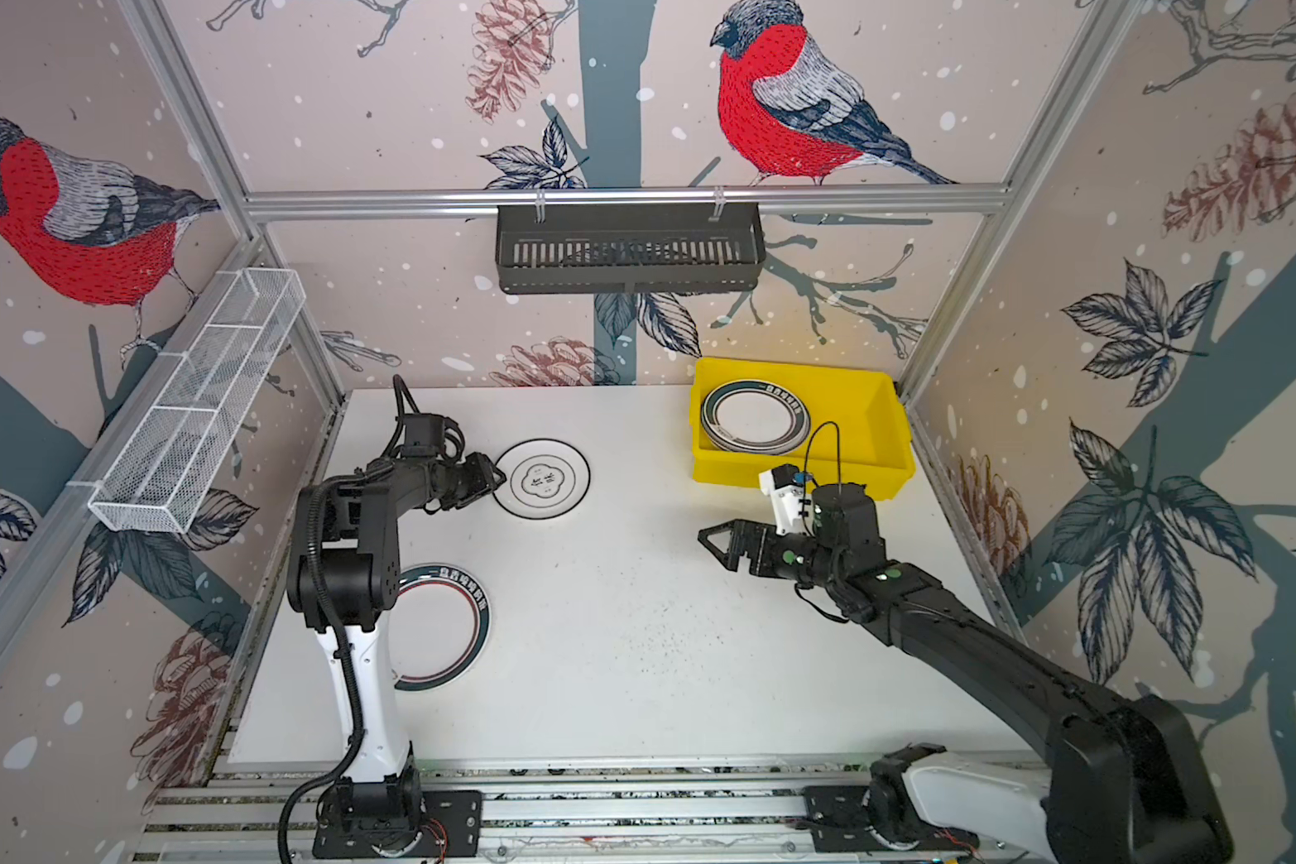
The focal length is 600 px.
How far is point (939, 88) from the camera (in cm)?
86.5
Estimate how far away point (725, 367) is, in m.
1.206
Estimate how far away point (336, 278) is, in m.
1.096
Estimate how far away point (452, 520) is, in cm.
101.3
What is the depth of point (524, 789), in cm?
78.0
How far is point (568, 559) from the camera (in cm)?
99.7
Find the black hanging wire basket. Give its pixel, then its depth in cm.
(562, 251), 110.4 cm
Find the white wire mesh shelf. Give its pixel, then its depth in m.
(156, 482), 0.712 m
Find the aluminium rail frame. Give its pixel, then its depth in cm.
(705, 813), 76.5 cm
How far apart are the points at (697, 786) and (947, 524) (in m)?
0.629
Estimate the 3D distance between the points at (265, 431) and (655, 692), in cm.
78.0
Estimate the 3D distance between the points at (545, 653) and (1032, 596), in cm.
75.7
